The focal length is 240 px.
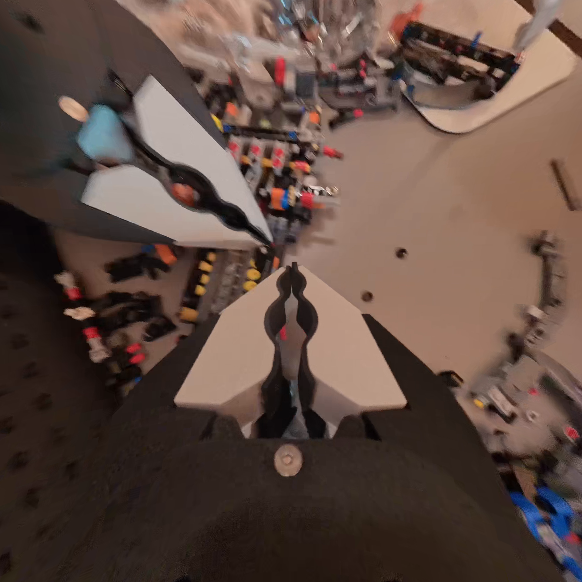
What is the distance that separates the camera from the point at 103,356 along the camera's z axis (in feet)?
0.526

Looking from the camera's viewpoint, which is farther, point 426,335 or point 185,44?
point 185,44

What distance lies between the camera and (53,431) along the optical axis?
14.2 cm

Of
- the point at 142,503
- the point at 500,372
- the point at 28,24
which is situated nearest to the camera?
the point at 142,503

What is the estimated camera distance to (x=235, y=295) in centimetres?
15.4

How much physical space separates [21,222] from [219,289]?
163mm

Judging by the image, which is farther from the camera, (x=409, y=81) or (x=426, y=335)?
(x=409, y=81)

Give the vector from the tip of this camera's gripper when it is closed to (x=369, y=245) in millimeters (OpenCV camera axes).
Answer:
(62, -22, 42)

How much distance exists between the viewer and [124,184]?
0.364ft

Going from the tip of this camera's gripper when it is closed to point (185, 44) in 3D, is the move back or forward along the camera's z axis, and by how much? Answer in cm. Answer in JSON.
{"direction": "forward", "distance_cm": 4.6}

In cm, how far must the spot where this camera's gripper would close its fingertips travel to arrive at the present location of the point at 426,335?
11.2

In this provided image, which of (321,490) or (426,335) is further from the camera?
(426,335)

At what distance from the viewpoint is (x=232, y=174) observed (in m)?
0.137

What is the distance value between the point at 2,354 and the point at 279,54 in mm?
304

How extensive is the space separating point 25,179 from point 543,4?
0.351 meters

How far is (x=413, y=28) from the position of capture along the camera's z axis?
21.0 cm

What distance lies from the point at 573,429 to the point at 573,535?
57 millimetres

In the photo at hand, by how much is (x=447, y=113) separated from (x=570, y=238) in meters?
0.146

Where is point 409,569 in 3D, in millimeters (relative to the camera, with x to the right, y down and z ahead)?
(18, 43, 37)

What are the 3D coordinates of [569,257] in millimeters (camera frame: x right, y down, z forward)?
(219, -26, 192)

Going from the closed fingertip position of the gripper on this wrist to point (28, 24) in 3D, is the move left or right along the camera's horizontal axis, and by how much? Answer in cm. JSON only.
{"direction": "left", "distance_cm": 8.8}

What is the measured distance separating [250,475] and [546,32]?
434 millimetres

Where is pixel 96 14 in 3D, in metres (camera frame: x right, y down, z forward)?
(-0.071, -0.101, 0.089)

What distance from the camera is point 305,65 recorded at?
202 millimetres

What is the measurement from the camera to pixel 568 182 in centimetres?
20.3

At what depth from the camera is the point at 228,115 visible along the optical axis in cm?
18.6

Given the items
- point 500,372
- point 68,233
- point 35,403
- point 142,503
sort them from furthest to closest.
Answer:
point 68,233 → point 500,372 → point 35,403 → point 142,503
